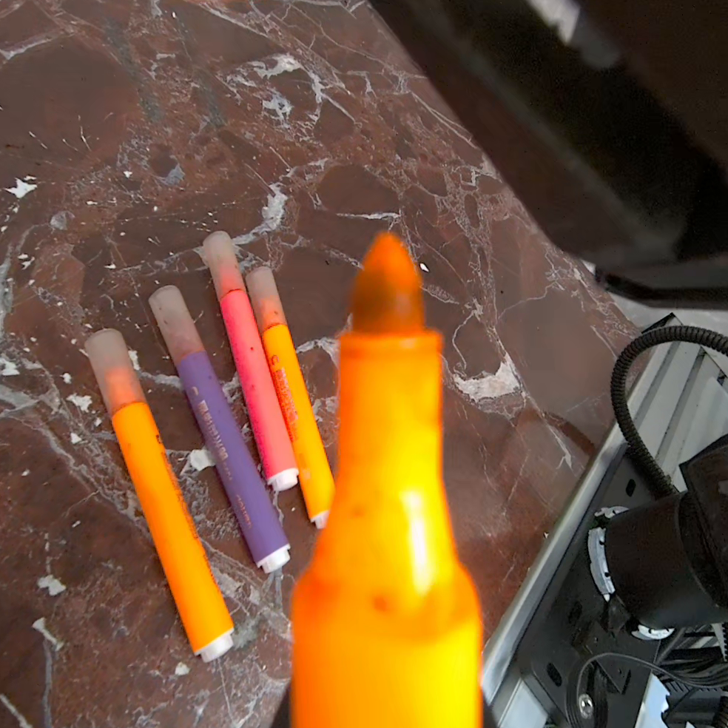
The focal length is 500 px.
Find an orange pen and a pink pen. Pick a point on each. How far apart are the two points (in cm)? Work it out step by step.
Orange pen: at (198, 596), depth ~ 19.1 cm
Pink pen: at (218, 251), depth ~ 27.2 cm
Gap in the image plane ~ 13.8 cm
Depth gap = 27.2 - 19.1 = 8.1 cm
Distance = sqrt(gap in the image plane**2 + depth gap**2) = sqrt(13.8**2 + 8.1**2) = 16.0 cm
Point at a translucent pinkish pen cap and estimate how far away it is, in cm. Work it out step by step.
Position in the image: (169, 307)
Edge pixels: (160, 288), (188, 354)
Size in pixels = sqrt((188 - 160)**2 + (354 - 288)**2) = 72 px
Actual size ~ 3.5 cm
Depth = focal length * actual size / size in pixels = 500 * 3.5 / 72 = 24.3 cm
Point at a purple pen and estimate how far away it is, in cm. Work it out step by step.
Position in the image: (257, 516)
Edge pixels: (163, 287), (278, 568)
Size in pixels = sqrt((278 - 163)**2 + (568 - 287)**2) = 304 px
Actual size ~ 13.5 cm
Depth = focal length * actual size / size in pixels = 500 * 13.5 / 304 = 22.2 cm
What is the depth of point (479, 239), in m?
0.427
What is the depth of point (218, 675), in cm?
19.2
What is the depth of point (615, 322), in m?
0.475
